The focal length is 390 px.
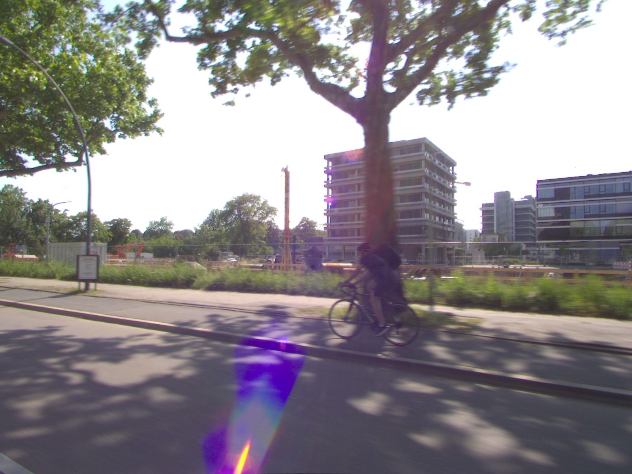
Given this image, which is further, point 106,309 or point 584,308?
point 106,309

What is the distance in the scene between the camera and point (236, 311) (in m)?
9.87

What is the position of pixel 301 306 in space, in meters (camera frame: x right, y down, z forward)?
(-0.41, 1.83, 10.54)

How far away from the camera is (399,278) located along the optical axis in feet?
20.7

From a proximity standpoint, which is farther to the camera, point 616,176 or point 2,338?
point 616,176

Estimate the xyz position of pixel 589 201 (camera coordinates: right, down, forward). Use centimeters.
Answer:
(5276, -653, 7666)

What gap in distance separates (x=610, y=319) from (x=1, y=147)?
27.1 m

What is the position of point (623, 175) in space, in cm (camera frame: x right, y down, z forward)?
(5692, -1088, 7385)

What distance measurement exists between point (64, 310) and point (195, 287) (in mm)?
5948

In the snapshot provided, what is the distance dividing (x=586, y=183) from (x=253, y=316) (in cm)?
8843

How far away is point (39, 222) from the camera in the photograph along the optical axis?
68807 millimetres

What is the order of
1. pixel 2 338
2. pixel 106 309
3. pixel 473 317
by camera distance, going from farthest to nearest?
pixel 106 309 → pixel 473 317 → pixel 2 338

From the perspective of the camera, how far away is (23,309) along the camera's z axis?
440 inches

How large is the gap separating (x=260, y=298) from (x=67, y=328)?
5596mm

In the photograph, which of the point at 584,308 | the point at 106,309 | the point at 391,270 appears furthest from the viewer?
the point at 106,309

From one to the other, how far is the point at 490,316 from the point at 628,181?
84267 millimetres

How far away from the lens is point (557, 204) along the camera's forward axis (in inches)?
3151

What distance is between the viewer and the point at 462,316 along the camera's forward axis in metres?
8.89

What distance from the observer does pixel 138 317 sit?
30.4 ft

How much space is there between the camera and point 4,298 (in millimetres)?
12934

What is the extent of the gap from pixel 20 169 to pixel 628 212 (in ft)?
297

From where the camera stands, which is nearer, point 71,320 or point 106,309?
point 71,320

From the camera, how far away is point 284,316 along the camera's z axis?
29.8 feet
